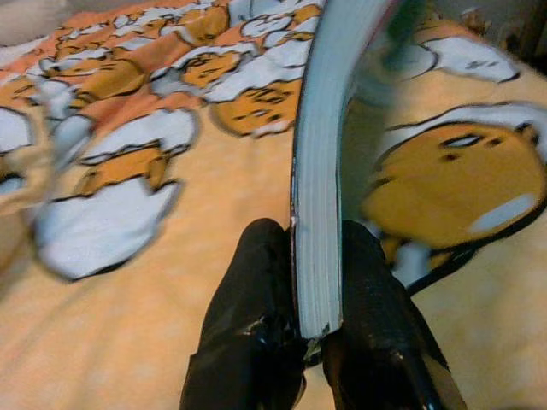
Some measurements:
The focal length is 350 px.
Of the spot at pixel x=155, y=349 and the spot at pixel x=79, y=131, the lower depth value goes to the spot at pixel x=155, y=349.
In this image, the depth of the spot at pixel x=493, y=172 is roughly 25.3 centimetres.
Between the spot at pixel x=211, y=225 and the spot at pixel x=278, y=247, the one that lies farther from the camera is the spot at pixel x=211, y=225.
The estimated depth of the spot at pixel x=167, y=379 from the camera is 20.2 centimetres.
